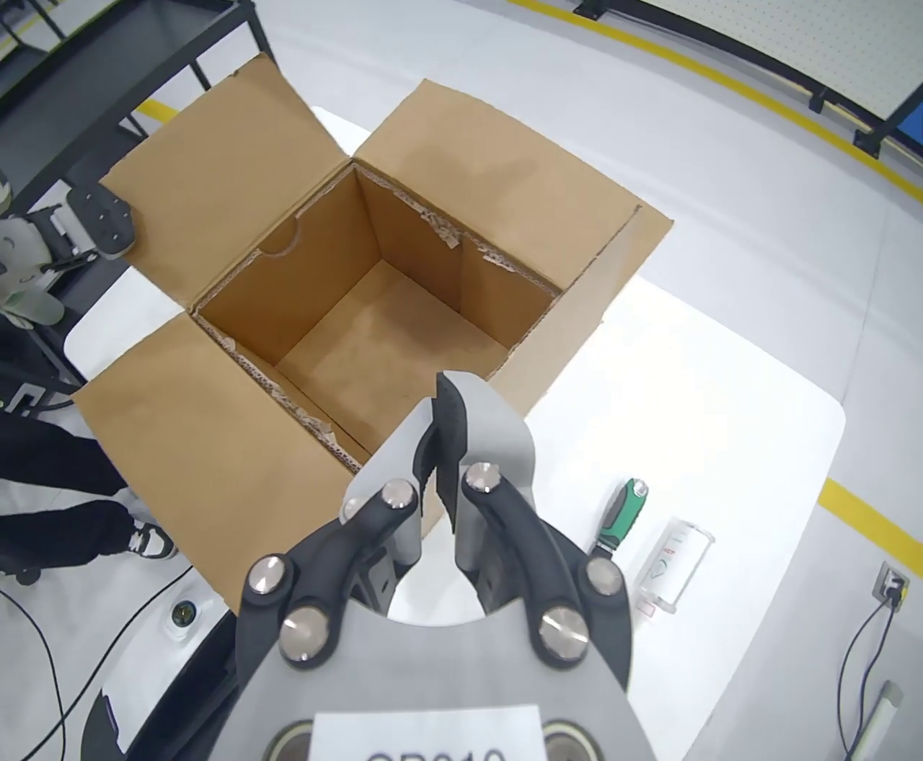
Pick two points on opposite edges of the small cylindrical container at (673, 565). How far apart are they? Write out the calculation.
Real span ≈ 9.8 cm
Edges: (649, 605), (694, 525)
Apparent span = √((694 − 649)² + (605 − 525)²) = 92 px
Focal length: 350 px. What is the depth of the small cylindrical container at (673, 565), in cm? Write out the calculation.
Depth = focal length × real span / apparent span = 350 × 9.8 / 92 = 37.3 cm
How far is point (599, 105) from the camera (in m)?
1.453
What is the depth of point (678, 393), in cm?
44.0
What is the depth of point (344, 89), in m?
1.502
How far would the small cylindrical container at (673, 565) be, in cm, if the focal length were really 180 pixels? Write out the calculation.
Depth = focal length × real span / apparent span = 180 × 9.8 / 92 = 19.2 cm
